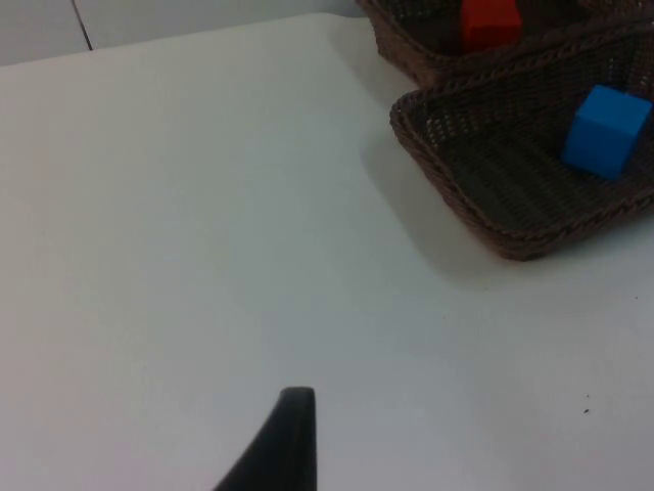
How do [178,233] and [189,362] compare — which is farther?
[178,233]

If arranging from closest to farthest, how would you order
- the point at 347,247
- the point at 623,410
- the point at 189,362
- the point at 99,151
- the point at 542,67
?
the point at 623,410
the point at 189,362
the point at 347,247
the point at 542,67
the point at 99,151

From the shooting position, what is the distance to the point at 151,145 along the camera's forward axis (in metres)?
0.61

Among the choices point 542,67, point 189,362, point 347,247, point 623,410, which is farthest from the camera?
point 542,67

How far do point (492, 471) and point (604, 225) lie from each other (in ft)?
0.62

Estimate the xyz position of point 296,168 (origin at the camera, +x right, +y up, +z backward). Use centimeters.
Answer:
(-3.2, 8.3, -58.2)

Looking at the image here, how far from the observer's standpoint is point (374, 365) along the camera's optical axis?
0.45 metres

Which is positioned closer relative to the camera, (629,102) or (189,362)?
(189,362)

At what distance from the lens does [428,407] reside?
1.391ft

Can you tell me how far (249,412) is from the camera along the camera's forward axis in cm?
42.7

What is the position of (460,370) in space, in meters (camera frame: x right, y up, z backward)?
(0.091, -0.080, -0.441)

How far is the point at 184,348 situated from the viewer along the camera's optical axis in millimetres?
462

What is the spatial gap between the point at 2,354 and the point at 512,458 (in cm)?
36.6

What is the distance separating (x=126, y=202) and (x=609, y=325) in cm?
41.0

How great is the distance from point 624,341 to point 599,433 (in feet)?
0.26

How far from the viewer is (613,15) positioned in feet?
1.95

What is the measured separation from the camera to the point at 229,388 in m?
0.44

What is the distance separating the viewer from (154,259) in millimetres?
518

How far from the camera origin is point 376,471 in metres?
0.40

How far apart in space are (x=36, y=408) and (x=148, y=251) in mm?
150

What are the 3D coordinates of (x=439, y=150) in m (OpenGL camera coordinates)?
(0.097, 0.095, -0.561)

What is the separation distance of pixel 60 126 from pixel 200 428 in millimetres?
373

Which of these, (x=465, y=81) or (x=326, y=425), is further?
(x=465, y=81)
